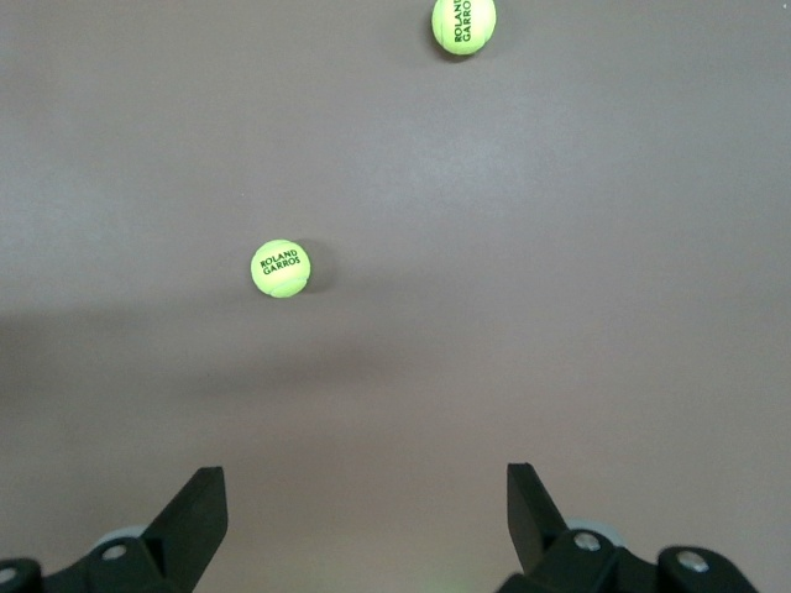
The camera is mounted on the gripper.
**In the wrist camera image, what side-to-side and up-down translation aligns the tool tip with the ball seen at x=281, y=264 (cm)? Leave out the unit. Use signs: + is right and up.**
[-11.7, 5.4]

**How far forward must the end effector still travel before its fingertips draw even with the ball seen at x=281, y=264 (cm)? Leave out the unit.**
38.2

